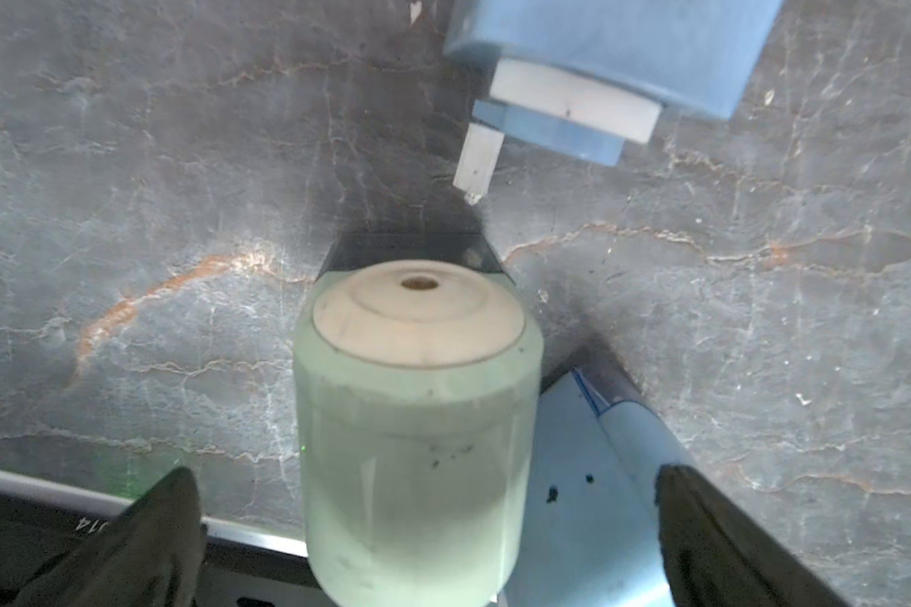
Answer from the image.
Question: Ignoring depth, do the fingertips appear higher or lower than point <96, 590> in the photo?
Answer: higher

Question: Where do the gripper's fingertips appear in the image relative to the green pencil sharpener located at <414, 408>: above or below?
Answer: below

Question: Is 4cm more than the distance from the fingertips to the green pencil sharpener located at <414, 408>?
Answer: yes

